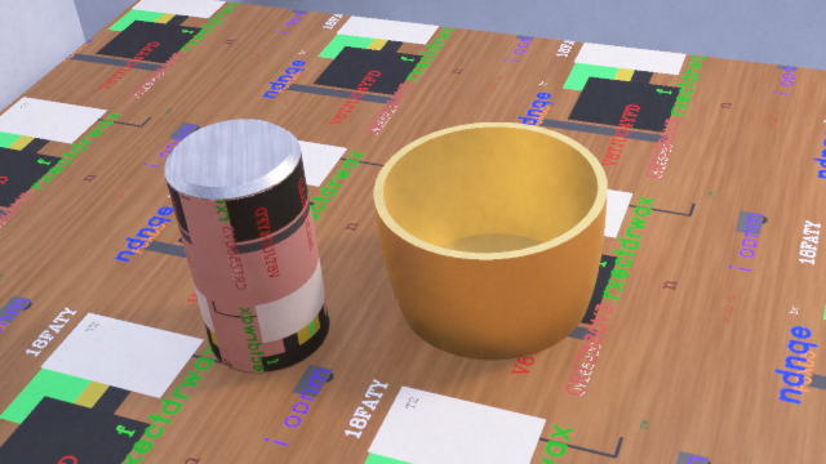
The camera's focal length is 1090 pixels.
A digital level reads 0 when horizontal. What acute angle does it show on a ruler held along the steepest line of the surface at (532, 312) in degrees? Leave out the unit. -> 85
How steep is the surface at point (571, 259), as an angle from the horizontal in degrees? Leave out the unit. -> 89
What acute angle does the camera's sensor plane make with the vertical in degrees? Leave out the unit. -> 38
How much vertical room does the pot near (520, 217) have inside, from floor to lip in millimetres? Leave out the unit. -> 71
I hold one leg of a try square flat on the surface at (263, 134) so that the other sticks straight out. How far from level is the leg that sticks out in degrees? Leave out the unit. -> 90
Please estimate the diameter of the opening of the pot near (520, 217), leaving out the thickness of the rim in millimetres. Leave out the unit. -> 111
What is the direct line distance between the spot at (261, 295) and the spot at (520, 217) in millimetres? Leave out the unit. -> 176
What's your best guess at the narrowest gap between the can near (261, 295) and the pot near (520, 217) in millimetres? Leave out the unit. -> 33
